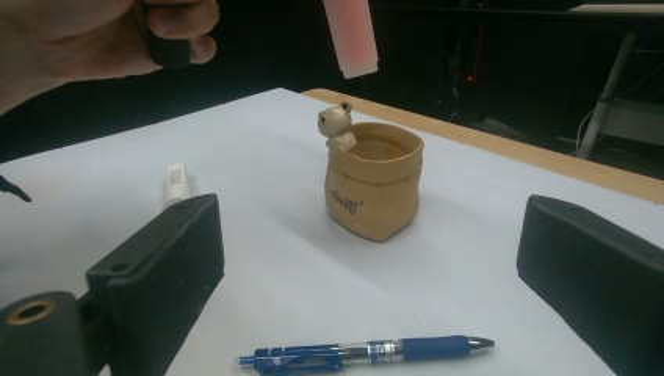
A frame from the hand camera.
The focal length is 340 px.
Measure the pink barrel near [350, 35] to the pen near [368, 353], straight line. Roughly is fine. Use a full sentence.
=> The pink barrel near [350, 35] and the pen near [368, 353] are 7 in apart.
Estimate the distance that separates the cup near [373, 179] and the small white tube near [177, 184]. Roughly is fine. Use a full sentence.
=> The small white tube near [177, 184] lies at a distance from the cup near [373, 179] of about 8 in.
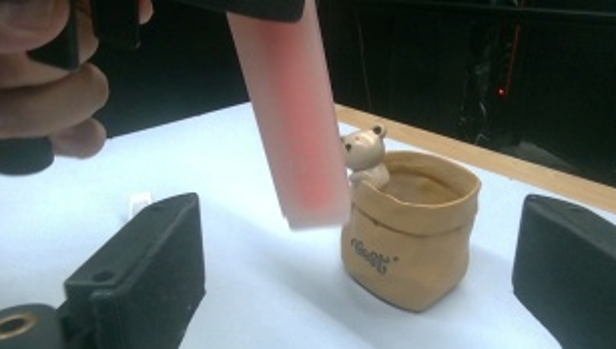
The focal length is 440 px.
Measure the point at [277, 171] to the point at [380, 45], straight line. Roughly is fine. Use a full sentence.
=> The point at [277, 171] and the point at [380, 45] are 56 in apart.
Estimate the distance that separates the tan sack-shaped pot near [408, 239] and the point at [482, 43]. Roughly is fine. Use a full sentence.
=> The point at [482, 43] lies at a distance from the tan sack-shaped pot near [408, 239] of about 75 in.
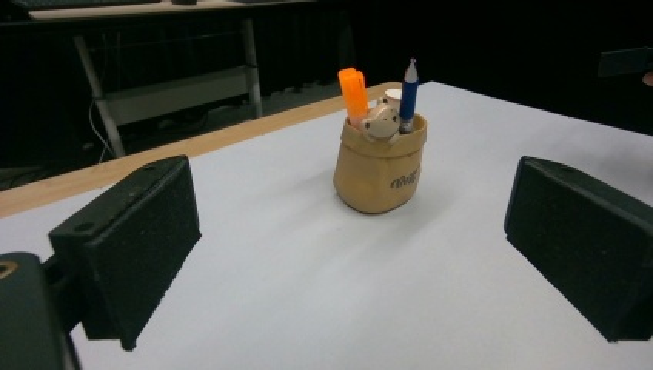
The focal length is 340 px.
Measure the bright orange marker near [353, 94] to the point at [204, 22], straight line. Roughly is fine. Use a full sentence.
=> The bright orange marker near [353, 94] and the point at [204, 22] are 41 in apart.
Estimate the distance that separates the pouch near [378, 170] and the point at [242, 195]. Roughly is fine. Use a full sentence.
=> The point at [242, 195] lies at a distance from the pouch near [378, 170] of about 6 in.
